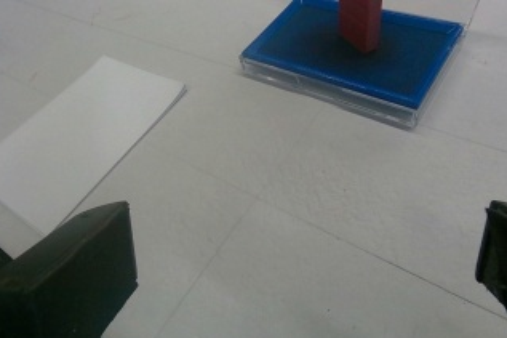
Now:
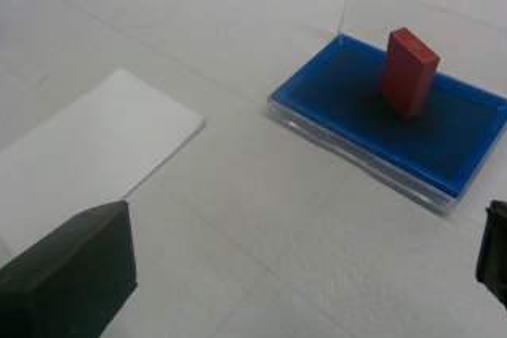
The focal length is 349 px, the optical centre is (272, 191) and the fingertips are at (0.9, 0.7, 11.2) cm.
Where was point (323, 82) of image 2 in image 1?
[288, 35]
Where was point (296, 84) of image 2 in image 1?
[264, 41]
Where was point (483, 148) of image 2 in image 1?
[437, 64]
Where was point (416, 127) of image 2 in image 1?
[376, 58]
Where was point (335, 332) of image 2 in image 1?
[321, 237]
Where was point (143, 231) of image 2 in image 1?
[139, 185]
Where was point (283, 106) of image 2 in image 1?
[255, 61]
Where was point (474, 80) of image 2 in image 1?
[421, 11]
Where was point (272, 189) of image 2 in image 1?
[253, 133]
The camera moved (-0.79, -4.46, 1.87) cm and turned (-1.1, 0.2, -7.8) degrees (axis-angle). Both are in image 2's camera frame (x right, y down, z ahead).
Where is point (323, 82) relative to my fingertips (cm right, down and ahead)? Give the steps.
In image 1: (288, 35)
Lens distortion: small
Corrected for the turn = (288, 35) rotated by (1.1, -0.2, 7.8) degrees = (309, 31)
Parallax in y = 31 - 82 = -51 px
Pixels from centre = 31 - 191 = -160 px
Depth = (focal length * move down - pixels from centre * move ahead) / parallax = (349 * (-4.46) - (-160) * 1.87) / (-51) = (-1556.54 - (-299.2)) / (-51) = -1257.34 / (-51) = 24.7 cm
Right of the camera = (x - centre x) * depth / focal length = (323 - 272) * 24.7 / 349 = 3.6 cm
Down from the camera = (y - centre y) * depth / focal length = (82 - 191) * 24.7 / 349 = -7.7 cm
From the fingertips = (right, down, depth) - fingertips = (3.6, -7.7, 24.7) - (0.9, 0.7, 11.2) = (2.7, -8.4, 13.5) cm
Would closing now pinch that exact spot? no
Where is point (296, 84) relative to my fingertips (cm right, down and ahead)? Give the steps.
In image 1: (264, 41)
Lens distortion: small
Corrected for the turn = (264, 41) rotated by (1.1, -0.2, 7.8) degrees = (284, 33)
Parallax in y = 33 - 84 = -51 px
Pixels from centre = 33 - 191 = -158 px
Depth = (focal length * move down - pixels from centre * move ahead) / parallax = (349 * (-4.46) - (-158) * 1.87) / (-51) = (-1556.54 - (-295.46)) / (-51) = -1261.08 / (-51) = 24.7 cm
Right of the camera = (x - centre x) * depth / focal length = (296 - 272) * 24.7 / 349 = 1.7 cm
Down from the camera = (y - centre y) * depth / focal length = (84 - 191) * 24.7 / 349 = -7.6 cm
From the fingertips = (right, down, depth) - fingertips = (1.7, -7.6, 24.7) - (0.9, 0.7, 11.2) = (0.8, -8.3, 13.5) cm
Would closing now pinch that exact spot? no
